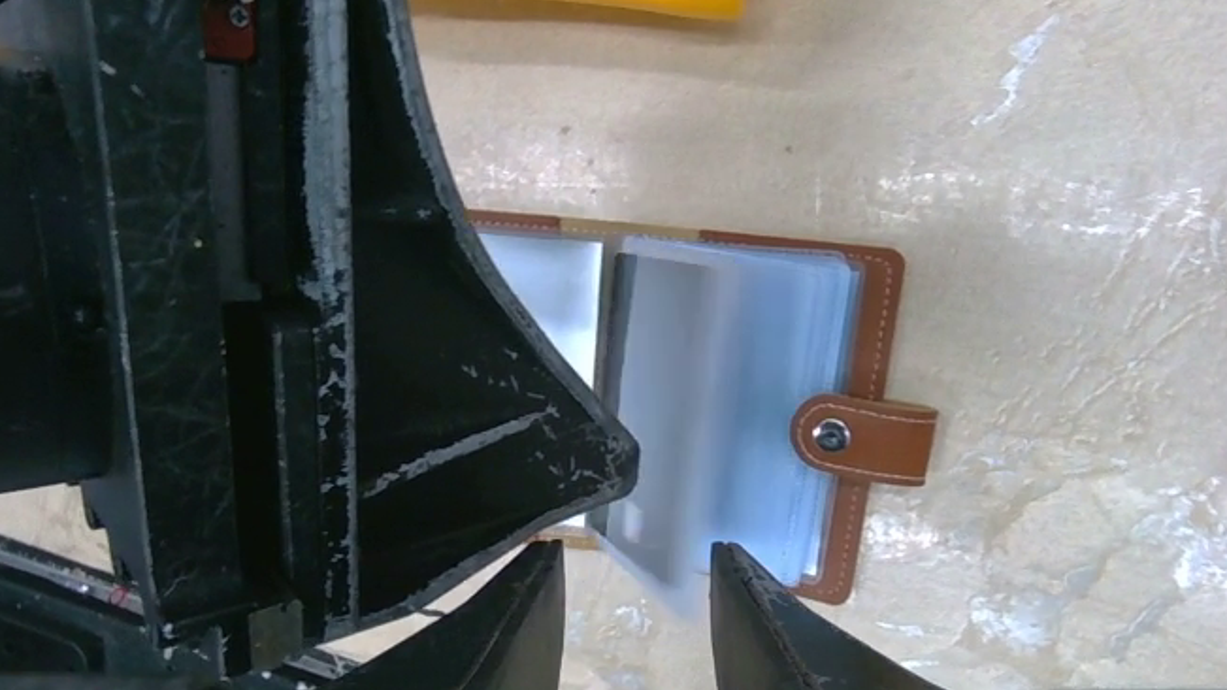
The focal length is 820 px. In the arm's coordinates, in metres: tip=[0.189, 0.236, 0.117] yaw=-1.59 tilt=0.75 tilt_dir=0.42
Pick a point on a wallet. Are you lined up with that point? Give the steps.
Wallet: pixel (720, 328)
Spot straight below the gripper: (762, 471)
Offset right in the picture: about -0.015 m
Offset up in the picture: about 0.041 m
Picture right, in the arm's axes = (cos(yaw), sin(yaw)) = (cos(-1.59), sin(-1.59)) = (-0.019, -1.000)
Picture up, in the arm's axes = (-sin(yaw), cos(yaw)) = (1.000, -0.019)
Move = offset right * picture right + offset up * picture up = -0.015 * (-0.019, -1.000) + 0.041 * (1.000, -0.019) = (0.041, 0.014) m
New position = tip + move = (0.189, 0.236) + (0.041, 0.014) = (0.230, 0.250) m
Distance to move = sqrt(0.041^2 + 0.014^2) = 0.043 m
Lined up (within 0.02 m)? 0.043 >= 0.02, so no
